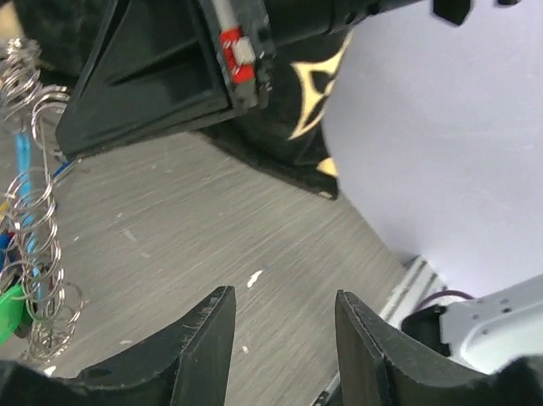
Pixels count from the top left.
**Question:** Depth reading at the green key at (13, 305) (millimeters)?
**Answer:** 175

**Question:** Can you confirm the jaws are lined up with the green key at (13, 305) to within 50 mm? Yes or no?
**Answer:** no

